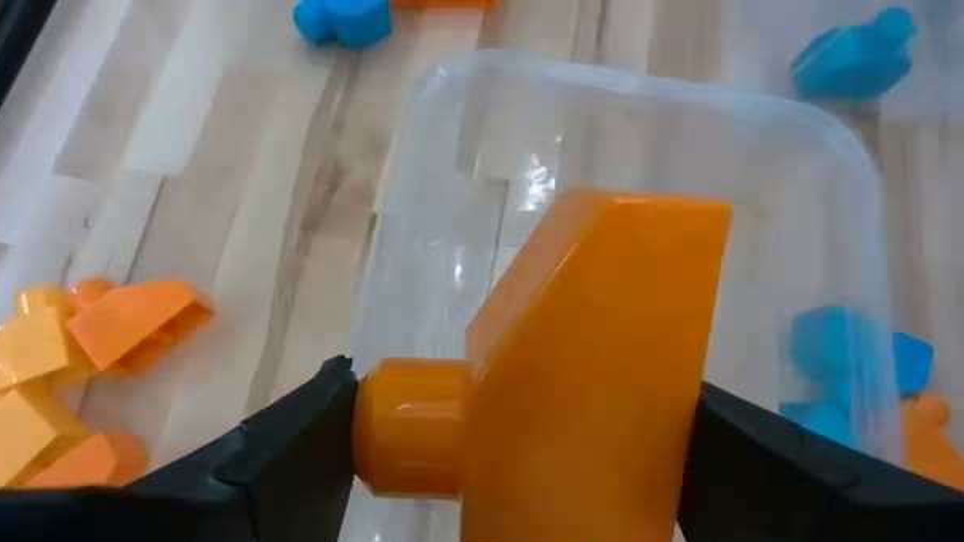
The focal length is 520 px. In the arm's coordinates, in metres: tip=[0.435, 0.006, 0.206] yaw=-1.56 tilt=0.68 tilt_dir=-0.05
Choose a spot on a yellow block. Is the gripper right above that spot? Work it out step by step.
Yellow block: at (27, 430)
Going straight down, the gripper lands at: (504, 383)
Error right in the image ≈ -0.230 m
Error up in the image ≈ 0.002 m
Image right, in the arm's axes = (cos(yaw), sin(yaw)) = (cos(-1.56), sin(-1.56)) = (0.011, -1.000)
Image up, in the arm's axes = (-sin(yaw), cos(yaw)) = (1.000, 0.011)
Move = error right · image right + error up · image up = -0.230 · (0.011, -1.000) + 0.002 · (1.000, 0.011) = (-0.001, 0.230) m
Goal = tip + move = (0.435, 0.006) + (-0.001, 0.230) = (0.434, 0.236) m
Length of the move = √((-0.001)² + 0.230²) = 0.230 m
Lined up (within 0.02 m)? 0.230 ≥ 0.02, so no
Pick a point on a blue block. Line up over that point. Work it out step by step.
Blue block: at (852, 64)
Going straight down, the gripper lands at: (504, 383)
Error right in the image ≈ 0.273 m
Error up in the image ≈ 0.247 m
Image right, in the arm's axes = (cos(yaw), sin(yaw)) = (cos(-1.56), sin(-1.56)) = (0.011, -1.000)
Image up, in the arm's axes = (-sin(yaw), cos(yaw)) = (1.000, 0.011)
Move = error right · image right + error up · image up = 0.273 · (0.011, -1.000) + 0.247 · (1.000, 0.011) = (0.250, -0.270) m
Goal = tip + move = (0.435, 0.006) + (0.250, -0.270) = (0.685, -0.264) m
Length of the move = √(0.250² + (-0.270)²) = 0.368 m
Lined up to begin with (within 0.02 m)? 0.368 ≥ 0.02, so no
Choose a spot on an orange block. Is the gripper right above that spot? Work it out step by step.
Orange block: at (141, 317)
Going straight down, the gripper lands at: (504, 383)
Error right in the image ≈ -0.181 m
Error up in the image ≈ 0.065 m
Image right, in the arm's axes = (cos(yaw), sin(yaw)) = (cos(-1.56), sin(-1.56)) = (0.011, -1.000)
Image up, in the arm's axes = (-sin(yaw), cos(yaw)) = (1.000, 0.011)
Move = error right · image right + error up · image up = -0.181 · (0.011, -1.000) + 0.065 · (1.000, 0.011) = (0.063, 0.182) m
Goal = tip + move = (0.435, 0.006) + (0.063, 0.182) = (0.498, 0.188) m
Length of the move = √(0.063² + 0.182²) = 0.193 m
Lined up (within 0.02 m)? 0.193 ≥ 0.02, so no
